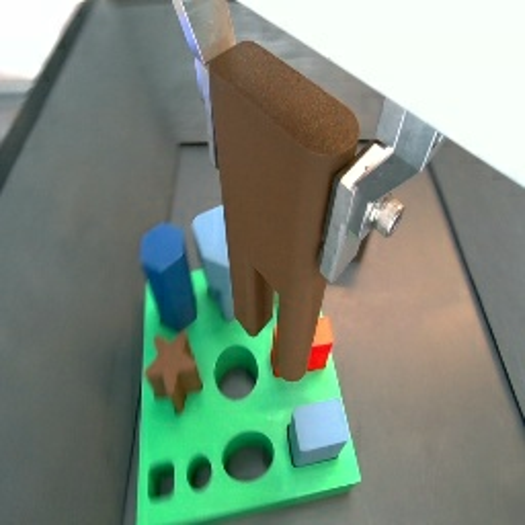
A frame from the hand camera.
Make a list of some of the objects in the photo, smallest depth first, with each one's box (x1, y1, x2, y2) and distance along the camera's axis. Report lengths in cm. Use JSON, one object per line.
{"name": "light blue block", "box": [289, 398, 351, 468], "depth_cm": 30.6}
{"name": "brown star block", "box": [146, 332, 203, 412], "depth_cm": 33.2}
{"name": "blue hexagonal prism", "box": [139, 224, 197, 330], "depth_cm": 34.0}
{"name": "green board with holes", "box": [137, 271, 361, 525], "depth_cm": 34.2}
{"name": "red block", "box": [271, 316, 334, 377], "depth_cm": 34.9}
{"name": "light blue block", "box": [193, 205, 234, 320], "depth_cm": 35.4}

